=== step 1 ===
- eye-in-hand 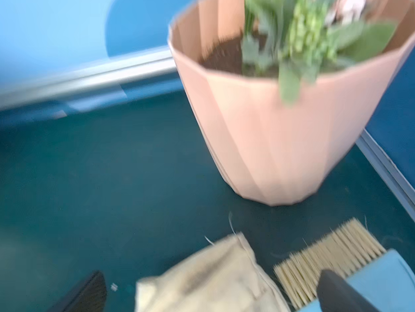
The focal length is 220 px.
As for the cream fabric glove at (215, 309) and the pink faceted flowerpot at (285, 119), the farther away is the cream fabric glove.
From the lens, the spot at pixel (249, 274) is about 0.23 m away.
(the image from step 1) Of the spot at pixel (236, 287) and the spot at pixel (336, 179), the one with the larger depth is the spot at pixel (336, 179).
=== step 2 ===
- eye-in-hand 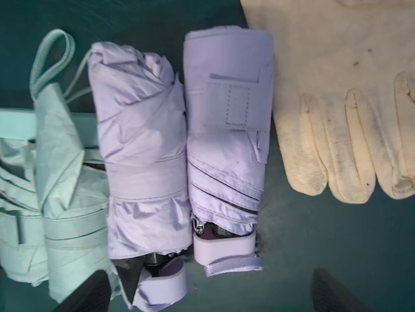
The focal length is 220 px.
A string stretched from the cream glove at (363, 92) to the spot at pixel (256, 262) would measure 0.16 m.
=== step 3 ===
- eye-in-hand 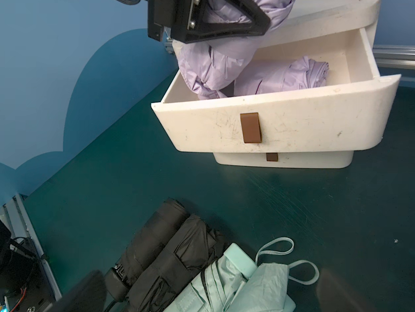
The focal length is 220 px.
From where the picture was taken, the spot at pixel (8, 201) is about 0.67 m away.
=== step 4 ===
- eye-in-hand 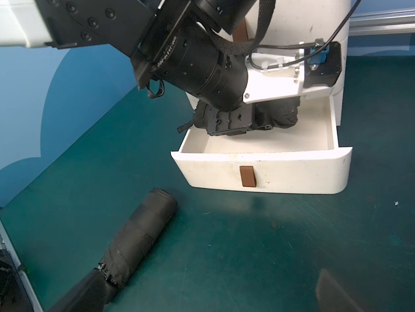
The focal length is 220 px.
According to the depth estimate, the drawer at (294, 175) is 0.33 m from the camera.
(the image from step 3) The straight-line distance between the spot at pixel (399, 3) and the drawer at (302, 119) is 0.39 m.
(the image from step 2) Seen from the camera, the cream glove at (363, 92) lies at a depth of 0.18 m.
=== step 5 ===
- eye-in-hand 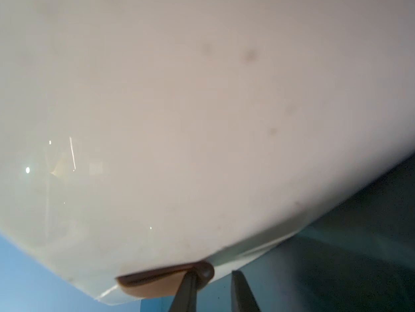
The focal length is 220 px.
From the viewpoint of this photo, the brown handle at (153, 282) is 0.09 m away.
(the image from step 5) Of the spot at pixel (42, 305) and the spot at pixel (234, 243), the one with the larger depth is the spot at pixel (42, 305).
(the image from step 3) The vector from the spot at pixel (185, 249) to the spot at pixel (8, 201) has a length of 0.66 m.
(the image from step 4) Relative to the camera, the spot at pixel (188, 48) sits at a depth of 0.19 m.
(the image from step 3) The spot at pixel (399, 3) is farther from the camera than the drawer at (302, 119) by 0.18 m.
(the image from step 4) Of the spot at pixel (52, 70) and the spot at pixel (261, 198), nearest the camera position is the spot at pixel (261, 198).
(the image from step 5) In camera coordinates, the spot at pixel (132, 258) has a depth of 0.08 m.
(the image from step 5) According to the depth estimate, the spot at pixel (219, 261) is 0.10 m from the camera.
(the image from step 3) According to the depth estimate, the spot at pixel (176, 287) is 0.33 m from the camera.
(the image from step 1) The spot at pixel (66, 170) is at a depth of 0.38 m.
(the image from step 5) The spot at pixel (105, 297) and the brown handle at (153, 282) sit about 0.03 m from each other.
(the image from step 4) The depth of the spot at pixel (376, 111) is 0.41 m.
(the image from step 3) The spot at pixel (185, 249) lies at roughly 0.34 m from the camera.
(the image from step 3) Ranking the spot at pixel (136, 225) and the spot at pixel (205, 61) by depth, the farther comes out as the spot at pixel (136, 225).
